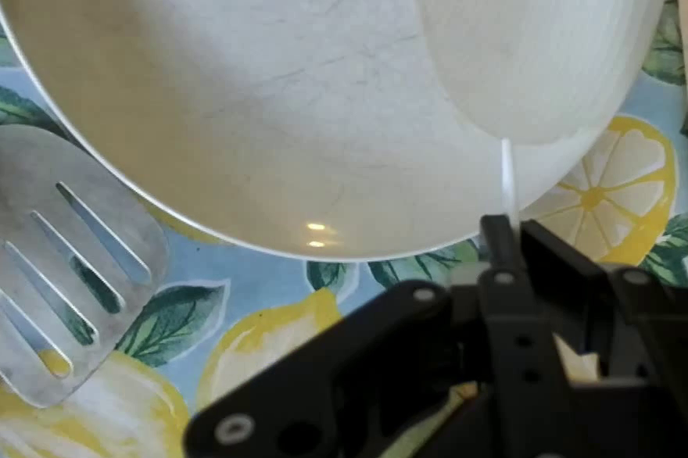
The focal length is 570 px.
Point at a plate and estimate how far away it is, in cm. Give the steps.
Pixel: (264, 95)
Endpoints: (34, 80), (632, 80)
Size in the image = 632 - 34 = 598 px
Physical size ~ 20.0 cm
Depth = focal length * physical size / size in the image = 570 * 20.0 / 598 = 19.1 cm
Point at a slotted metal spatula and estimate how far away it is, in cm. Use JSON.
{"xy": [41, 252], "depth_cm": 19.9}
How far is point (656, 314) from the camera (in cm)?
11.1
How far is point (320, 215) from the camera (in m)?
0.214
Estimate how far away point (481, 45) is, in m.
0.221
